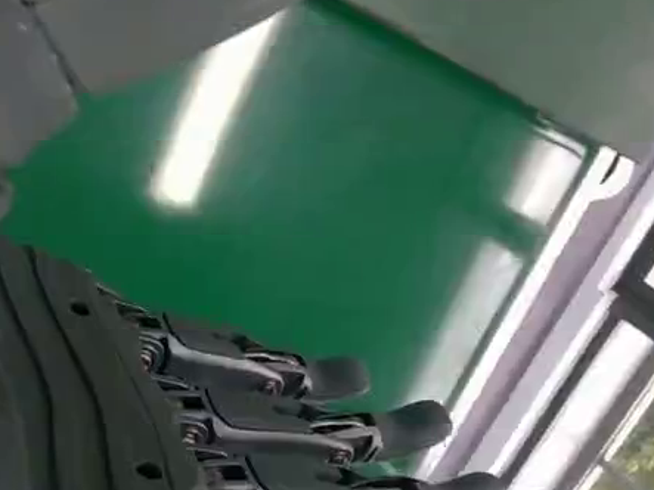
Between the point at column 455, row 137 and the point at column 583, row 15, the one lying at greater depth is the point at column 455, row 137.
As for the point at column 434, row 273 and the point at column 617, row 105, the farther away is the point at column 434, row 273.
Looking at the point at column 431, row 387 and the point at column 542, row 464, what sits nearer the lens is the point at column 431, row 387.
The camera is separated from the point at column 610, row 27 by four hundred seventy-seven millimetres.
The actual distance between the point at column 434, row 273 and the point at column 455, row 137 is close to one hundred thirty-nine millimetres.
The point at column 542, row 464 and the point at column 431, row 387 sit about two thousand twenty-nine millimetres from each other.
The point at column 610, row 27 lies at a distance from the point at column 617, row 105 of about eighty-three millimetres.
